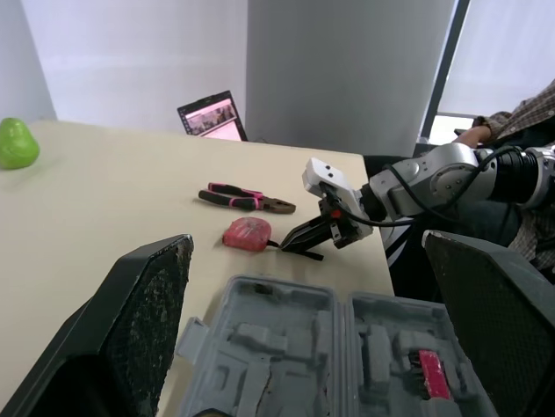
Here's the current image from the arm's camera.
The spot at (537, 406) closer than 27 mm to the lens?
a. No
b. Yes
a

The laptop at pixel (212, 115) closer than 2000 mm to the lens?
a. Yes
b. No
a

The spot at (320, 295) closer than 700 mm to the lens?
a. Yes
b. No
a

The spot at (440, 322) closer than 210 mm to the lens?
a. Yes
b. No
b

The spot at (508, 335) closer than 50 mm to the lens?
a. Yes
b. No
b

